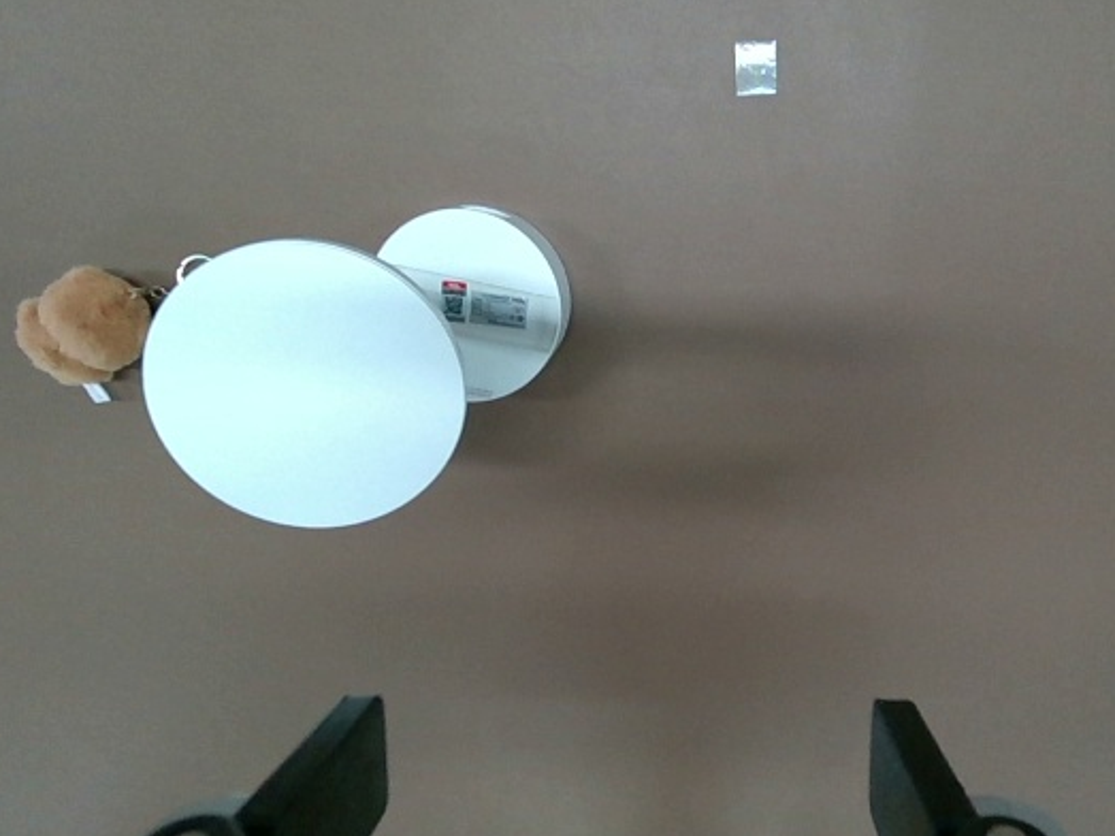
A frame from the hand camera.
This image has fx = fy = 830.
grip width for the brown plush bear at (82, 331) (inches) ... 3.1
